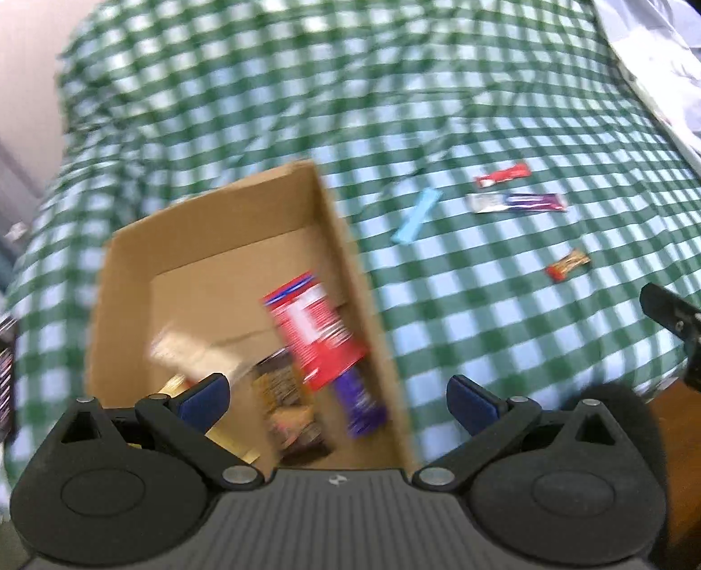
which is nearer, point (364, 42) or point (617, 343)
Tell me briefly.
The closer one is point (617, 343).
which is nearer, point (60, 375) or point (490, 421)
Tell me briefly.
The closer one is point (490, 421).
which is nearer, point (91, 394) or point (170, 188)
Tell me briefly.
The closer one is point (91, 394).
